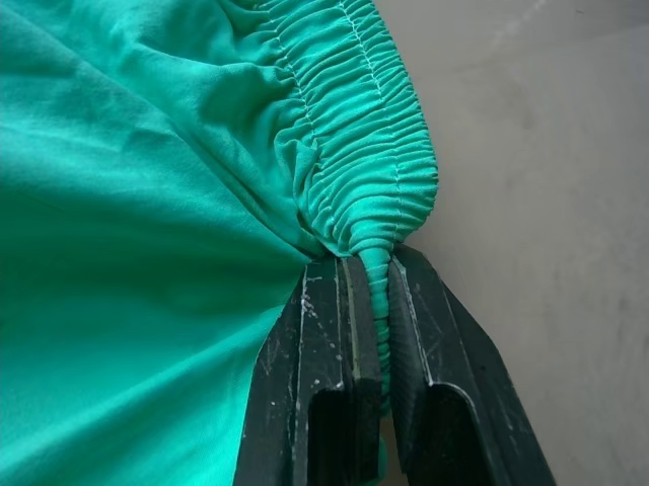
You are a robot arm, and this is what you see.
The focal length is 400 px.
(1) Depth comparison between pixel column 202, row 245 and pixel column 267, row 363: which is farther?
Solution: pixel column 202, row 245
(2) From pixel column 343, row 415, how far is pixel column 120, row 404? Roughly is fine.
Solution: roughly 5 cm
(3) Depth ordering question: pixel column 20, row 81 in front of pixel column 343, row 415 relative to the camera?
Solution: no
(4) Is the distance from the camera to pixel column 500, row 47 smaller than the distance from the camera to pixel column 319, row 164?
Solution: no
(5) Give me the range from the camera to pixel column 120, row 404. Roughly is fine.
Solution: roughly 8 cm
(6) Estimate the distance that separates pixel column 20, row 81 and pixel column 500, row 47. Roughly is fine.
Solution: roughly 18 cm
